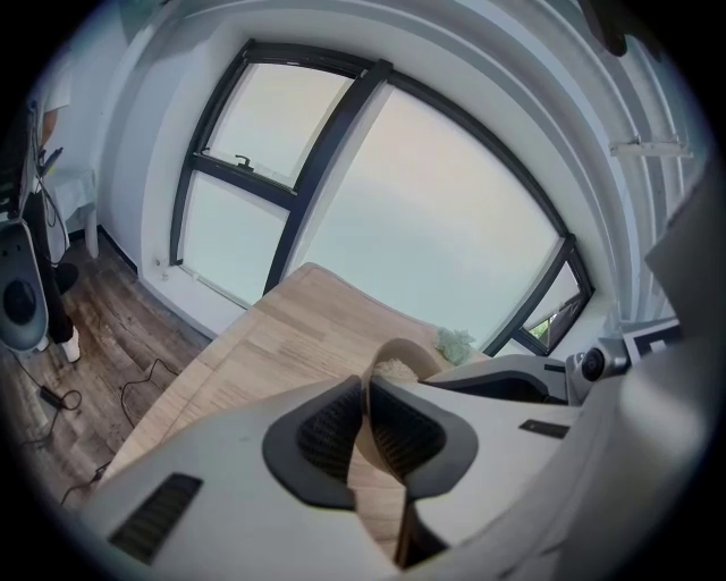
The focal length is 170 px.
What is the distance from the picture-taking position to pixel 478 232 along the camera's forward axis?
2.885 feet

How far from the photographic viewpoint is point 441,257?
0.950 m

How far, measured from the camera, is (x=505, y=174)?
0.730 m

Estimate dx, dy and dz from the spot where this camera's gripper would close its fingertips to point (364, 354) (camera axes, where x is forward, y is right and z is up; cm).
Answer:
(25.7, -0.1, -9.8)

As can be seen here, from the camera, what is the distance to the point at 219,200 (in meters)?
0.817

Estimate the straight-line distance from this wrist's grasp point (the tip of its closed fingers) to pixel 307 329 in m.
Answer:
0.266

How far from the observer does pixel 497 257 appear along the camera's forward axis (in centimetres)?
92.5

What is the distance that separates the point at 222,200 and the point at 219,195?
1.67 inches

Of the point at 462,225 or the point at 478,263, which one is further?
the point at 478,263

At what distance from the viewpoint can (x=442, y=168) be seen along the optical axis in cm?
76.3

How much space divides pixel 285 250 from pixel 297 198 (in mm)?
279

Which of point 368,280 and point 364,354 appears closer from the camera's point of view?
point 364,354

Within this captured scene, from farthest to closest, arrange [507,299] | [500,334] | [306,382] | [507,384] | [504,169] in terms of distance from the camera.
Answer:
[500,334] → [507,299] → [504,169] → [306,382] → [507,384]

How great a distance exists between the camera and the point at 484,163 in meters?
0.725

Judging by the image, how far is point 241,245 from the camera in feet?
3.044

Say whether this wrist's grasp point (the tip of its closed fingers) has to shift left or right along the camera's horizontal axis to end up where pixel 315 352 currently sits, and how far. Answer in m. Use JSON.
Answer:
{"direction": "left", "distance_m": 0.094}

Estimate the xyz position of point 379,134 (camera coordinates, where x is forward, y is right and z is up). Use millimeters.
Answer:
(715, 93, 798)

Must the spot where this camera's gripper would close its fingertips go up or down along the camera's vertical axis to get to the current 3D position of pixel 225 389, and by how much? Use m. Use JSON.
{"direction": "down", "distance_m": 0.080}

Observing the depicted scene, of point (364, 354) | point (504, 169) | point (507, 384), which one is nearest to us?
point (507, 384)

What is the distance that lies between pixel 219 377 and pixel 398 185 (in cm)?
99.9

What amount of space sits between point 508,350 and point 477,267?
93.4 cm

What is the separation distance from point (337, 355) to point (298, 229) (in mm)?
721

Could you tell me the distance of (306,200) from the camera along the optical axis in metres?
0.762

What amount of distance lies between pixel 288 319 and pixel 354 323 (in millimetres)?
174

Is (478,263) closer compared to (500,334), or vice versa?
(478,263)

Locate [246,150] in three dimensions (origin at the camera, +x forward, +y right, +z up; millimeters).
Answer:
(728, -674, 804)

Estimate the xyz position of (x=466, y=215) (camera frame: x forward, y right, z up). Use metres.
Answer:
(0.849, 0.602, 0.414)
